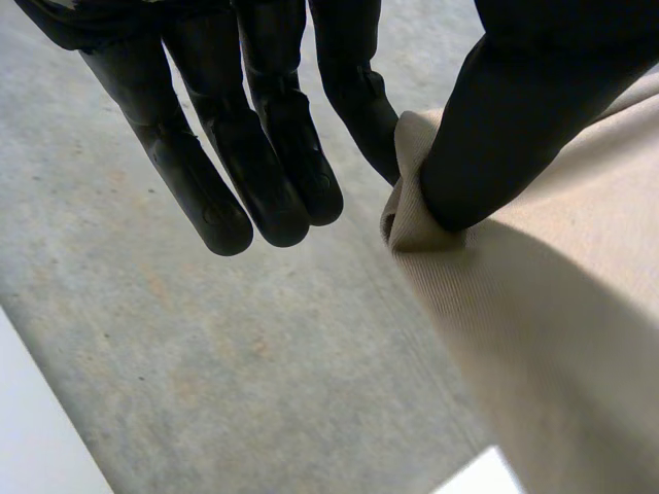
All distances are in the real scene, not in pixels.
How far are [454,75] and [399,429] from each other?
28.37 inches

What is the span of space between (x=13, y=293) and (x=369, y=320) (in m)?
0.607

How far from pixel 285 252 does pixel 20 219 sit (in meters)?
0.449

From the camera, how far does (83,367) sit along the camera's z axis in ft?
2.184

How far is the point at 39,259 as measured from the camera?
0.674 meters

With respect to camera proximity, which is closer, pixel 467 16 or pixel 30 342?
pixel 30 342

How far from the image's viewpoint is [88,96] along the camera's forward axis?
0.712m

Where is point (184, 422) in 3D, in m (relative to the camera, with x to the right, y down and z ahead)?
(-0.249, 0.294, 0.686)

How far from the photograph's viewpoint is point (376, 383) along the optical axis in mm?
753

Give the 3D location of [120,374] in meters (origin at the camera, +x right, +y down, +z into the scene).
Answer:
(-0.352, 0.208, 0.675)

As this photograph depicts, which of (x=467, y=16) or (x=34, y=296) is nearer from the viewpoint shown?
(x=34, y=296)

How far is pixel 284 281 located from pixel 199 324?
0.167m

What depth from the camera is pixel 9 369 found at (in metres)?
0.601

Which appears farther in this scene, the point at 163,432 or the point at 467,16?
the point at 467,16

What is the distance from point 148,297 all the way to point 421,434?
55.8 cm

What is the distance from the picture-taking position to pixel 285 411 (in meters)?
0.718

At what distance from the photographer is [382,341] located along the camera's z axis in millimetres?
762

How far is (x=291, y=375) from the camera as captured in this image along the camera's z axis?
0.725 m

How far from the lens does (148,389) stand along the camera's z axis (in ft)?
2.233

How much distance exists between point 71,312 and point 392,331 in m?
0.563

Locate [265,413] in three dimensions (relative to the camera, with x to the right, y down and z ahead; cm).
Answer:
(-11.5, 28.8, 71.1)
